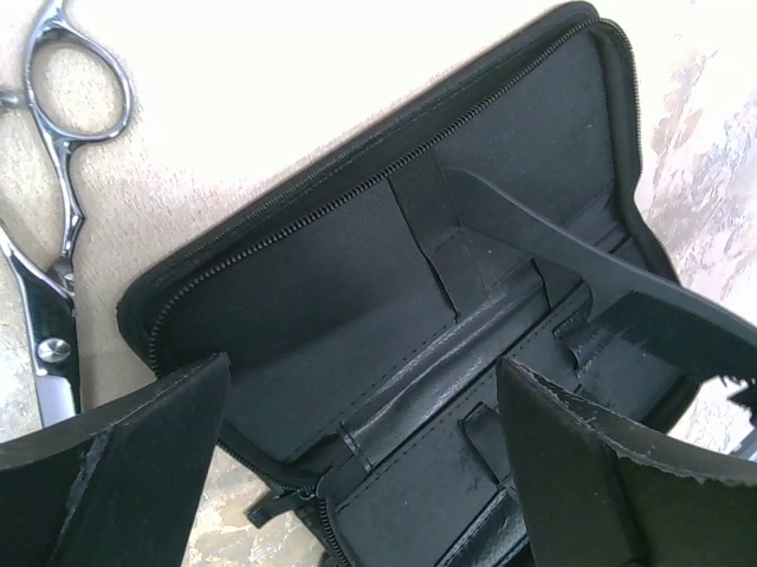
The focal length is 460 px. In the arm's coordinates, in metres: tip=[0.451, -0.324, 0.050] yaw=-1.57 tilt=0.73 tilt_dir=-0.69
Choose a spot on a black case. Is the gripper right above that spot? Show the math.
Black case: at (363, 313)
Going straight down, the gripper lands at: (327, 335)
Gap right in the picture ≈ 0.015 m
Gap up in the picture ≈ 0.006 m
Picture right, in the arm's axes = (cos(yaw), sin(yaw)) = (cos(-1.57), sin(-1.57)) = (0.001, -1.000)
Picture up, in the arm's axes = (-sin(yaw), cos(yaw)) = (1.000, 0.001)
Move = gap right · picture right + gap up · picture up = 0.015 · (0.001, -1.000) + 0.006 · (1.000, 0.001) = (0.006, -0.015) m
Target = tip + move = (0.451, -0.324) + (0.006, -0.015) = (0.457, -0.339) m
Distance to move = √(0.006² + (-0.015)²) = 0.016 m
Lined up (within 0.02 m)? 0.016 < 0.02, so yes
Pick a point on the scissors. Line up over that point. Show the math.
Scissors: at (45, 288)
Going straight down, the gripper lands at: (327, 335)
Gap right in the picture ≈ -0.081 m
Gap up in the picture ≈ 0.030 m
Picture right, in the arm's axes = (cos(yaw), sin(yaw)) = (cos(-1.57), sin(-1.57)) = (0.001, -1.000)
Picture up, in the arm's axes = (-sin(yaw), cos(yaw)) = (1.000, 0.001)
Move = gap right · picture right + gap up · picture up = -0.081 · (0.001, -1.000) + 0.030 · (1.000, 0.001) = (0.030, 0.081) m
Target = tip + move = (0.451, -0.324) + (0.030, 0.081) = (0.481, -0.243) m
Distance to move = √(0.030² + 0.081²) = 0.086 m
Lined up before moving (within 0.02 m)? 0.086 ≥ 0.02, so no
